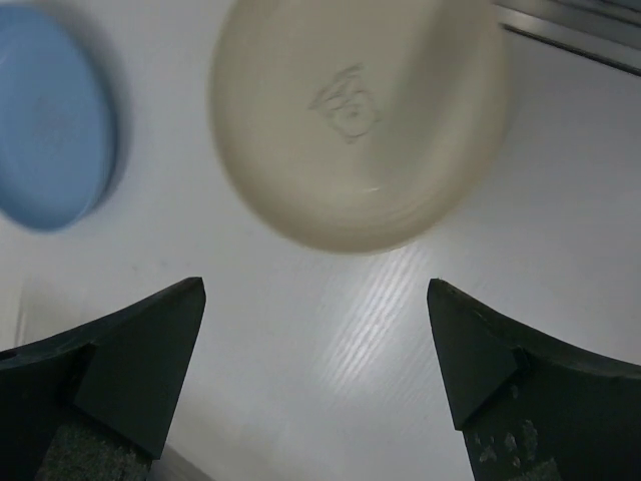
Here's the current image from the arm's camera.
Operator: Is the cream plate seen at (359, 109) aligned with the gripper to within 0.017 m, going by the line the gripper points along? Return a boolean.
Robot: false
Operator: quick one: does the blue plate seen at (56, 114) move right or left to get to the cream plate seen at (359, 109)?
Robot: right
